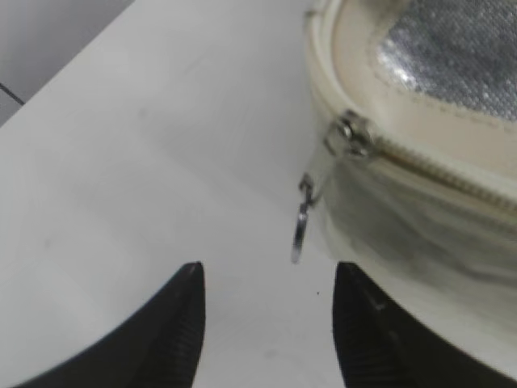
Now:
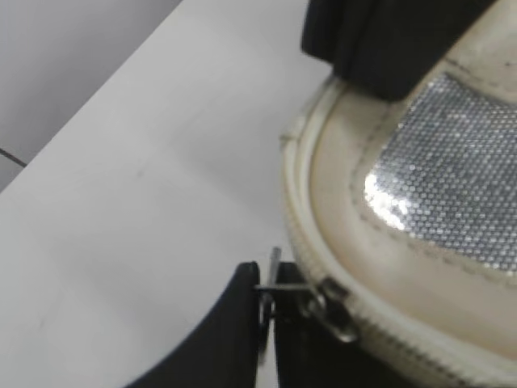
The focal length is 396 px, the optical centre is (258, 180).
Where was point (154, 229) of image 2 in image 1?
[155, 162]
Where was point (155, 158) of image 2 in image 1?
[156, 97]
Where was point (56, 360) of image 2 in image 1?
[58, 277]
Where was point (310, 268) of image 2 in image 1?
[333, 106]
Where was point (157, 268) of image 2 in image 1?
[157, 197]
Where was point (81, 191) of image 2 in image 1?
[82, 127]
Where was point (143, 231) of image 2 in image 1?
[144, 164]
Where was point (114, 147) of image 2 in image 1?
[115, 87]
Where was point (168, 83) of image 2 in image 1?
[170, 28]
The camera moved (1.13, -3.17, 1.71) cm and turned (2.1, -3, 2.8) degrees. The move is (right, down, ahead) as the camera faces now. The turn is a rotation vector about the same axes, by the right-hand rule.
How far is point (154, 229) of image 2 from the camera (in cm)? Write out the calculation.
In image 1: (155, 162)
Lens distortion: small
Corrected for the turn = (155, 162) rotated by (-2.1, 3, -2.8) degrees = (177, 181)
Shift in y = 181 − 229 = -48 px
Pixels from centre = 181 − 180 = 1 px
Depth = (focal length × move down − pixels from centre × move ahead) ÷ shift = (396 × (-3.17) − 1 × 1.71) ÷ (-48) = (-1255.32 − 1.71) ÷ (-48) = -1257.03 ÷ (-48) = 26.2 cm
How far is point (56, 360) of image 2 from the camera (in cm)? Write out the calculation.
In image 1: (58, 277)
Lens distortion: small
Corrected for the turn = (58, 277) rotated by (-2.1, 3, -2.8) degrees = (87, 299)
Shift in y = 299 − 360 = -61 px
Pixels from centre = 299 − 180 = 119 px
Depth = (focal length × move down − pixels from centre × move ahead) ÷ shift = (396 × (-3.17) − 119 × 1.71) ÷ (-61) = (-1255.32 − 203.49) ÷ (-61) = -1458.81 ÷ (-61) = 23.9 cm
